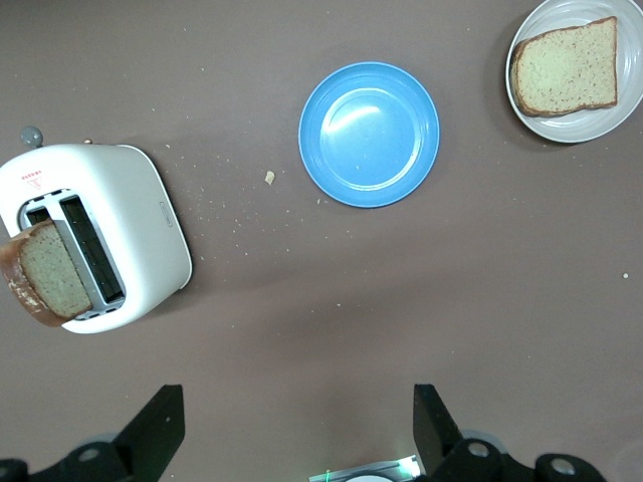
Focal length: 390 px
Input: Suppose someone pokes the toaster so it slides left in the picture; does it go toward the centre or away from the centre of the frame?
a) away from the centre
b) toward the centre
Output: a) away from the centre
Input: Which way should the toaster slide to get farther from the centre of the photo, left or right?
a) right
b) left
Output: b) left
